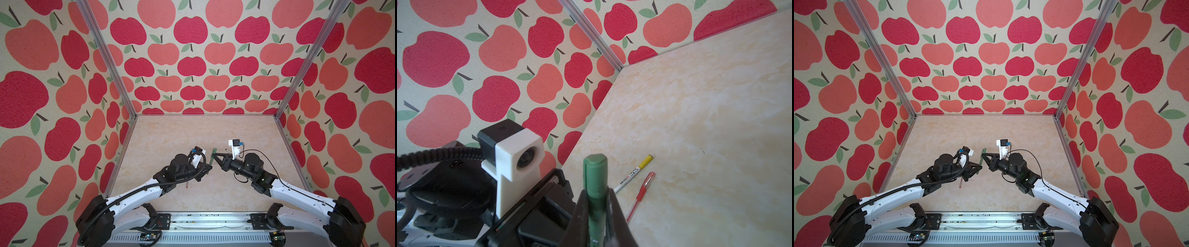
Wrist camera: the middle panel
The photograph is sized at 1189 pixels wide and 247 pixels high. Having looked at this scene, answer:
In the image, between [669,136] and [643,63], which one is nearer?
[669,136]

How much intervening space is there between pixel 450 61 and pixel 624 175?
695mm

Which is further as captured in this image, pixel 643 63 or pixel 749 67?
pixel 643 63

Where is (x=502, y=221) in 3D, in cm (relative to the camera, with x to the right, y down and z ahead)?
(-9.1, 9.5, 13.4)

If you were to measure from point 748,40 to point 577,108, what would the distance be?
644 millimetres

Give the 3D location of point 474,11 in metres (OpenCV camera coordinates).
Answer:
(-0.456, -0.369, 0.512)

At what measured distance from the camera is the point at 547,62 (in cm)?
65.8

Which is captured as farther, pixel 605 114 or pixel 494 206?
pixel 605 114

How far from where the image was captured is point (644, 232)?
0.269 m

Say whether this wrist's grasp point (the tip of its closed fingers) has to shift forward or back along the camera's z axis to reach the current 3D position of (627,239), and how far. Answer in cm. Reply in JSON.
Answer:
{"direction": "back", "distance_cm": 3.7}

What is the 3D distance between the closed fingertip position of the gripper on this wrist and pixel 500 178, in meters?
0.083

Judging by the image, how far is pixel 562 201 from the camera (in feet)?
0.484

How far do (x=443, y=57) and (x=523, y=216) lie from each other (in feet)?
2.124

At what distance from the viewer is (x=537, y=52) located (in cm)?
63.3

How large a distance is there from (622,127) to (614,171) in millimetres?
156

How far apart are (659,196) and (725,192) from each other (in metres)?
0.108

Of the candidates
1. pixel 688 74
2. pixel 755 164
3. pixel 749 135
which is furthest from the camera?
pixel 688 74

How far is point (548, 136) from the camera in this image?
0.681 metres

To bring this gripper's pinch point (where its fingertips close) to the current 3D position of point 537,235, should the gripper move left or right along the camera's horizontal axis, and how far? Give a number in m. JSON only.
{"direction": "left", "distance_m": 0.050}

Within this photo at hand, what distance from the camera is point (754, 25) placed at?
345mm

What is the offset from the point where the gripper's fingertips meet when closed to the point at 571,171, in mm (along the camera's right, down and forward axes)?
(-104, 160, 488)

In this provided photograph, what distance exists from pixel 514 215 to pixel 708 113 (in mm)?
385

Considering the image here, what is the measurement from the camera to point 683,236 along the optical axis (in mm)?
226

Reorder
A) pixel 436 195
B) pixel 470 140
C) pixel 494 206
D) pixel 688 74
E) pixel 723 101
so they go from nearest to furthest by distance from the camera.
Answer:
pixel 436 195
pixel 494 206
pixel 723 101
pixel 688 74
pixel 470 140

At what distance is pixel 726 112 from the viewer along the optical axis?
0.283 meters

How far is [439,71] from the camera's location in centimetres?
48.0

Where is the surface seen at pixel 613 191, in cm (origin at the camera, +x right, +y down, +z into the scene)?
(1.1, 4.4, 8.7)
